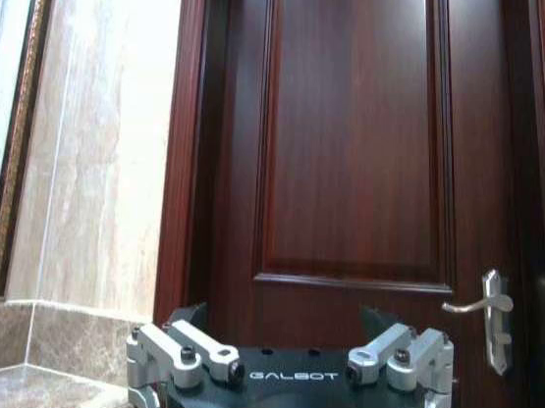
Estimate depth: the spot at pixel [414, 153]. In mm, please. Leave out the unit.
727
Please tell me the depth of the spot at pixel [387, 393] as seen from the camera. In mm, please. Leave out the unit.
121
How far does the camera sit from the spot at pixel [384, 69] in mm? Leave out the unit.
779
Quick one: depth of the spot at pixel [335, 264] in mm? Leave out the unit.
739
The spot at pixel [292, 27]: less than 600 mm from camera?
no
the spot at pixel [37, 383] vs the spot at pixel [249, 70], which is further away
spot at pixel [249, 70]
